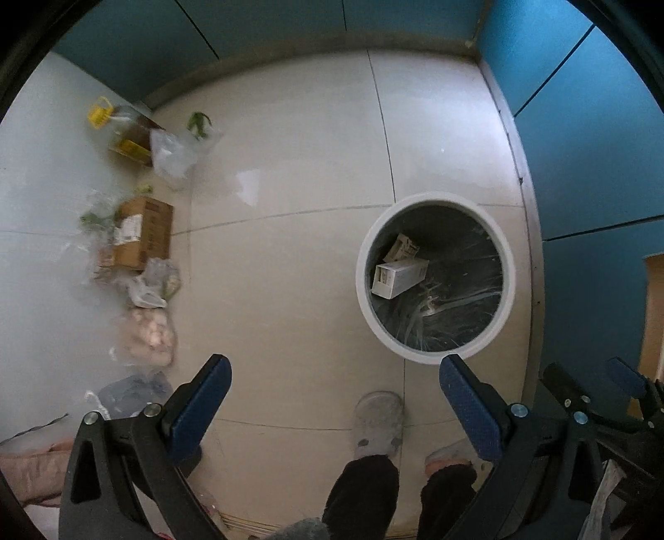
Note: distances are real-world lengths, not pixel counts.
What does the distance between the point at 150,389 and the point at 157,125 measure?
0.888 m

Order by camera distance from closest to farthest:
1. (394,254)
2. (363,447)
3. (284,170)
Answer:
(394,254)
(363,447)
(284,170)

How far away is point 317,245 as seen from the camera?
2.035ft

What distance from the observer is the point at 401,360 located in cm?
60.3

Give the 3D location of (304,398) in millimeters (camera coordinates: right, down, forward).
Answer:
(-78, 320, 634)

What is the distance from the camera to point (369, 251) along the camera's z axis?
35.8 cm

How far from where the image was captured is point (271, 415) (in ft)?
2.123

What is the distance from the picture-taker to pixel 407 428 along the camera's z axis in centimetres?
60.3

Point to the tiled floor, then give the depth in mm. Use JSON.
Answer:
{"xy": [291, 175], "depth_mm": 625}

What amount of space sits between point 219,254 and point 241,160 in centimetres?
27.7

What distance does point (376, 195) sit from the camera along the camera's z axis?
1.968ft

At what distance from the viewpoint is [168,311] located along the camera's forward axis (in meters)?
0.680

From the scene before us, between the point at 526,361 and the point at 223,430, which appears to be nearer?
the point at 526,361

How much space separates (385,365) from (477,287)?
31.6 centimetres

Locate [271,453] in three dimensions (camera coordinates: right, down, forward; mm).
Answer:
(-198, 549, 653)

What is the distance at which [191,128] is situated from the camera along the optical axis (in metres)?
0.657

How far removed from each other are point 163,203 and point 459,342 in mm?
835

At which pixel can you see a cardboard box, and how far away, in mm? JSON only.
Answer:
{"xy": [143, 233], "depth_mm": 550}
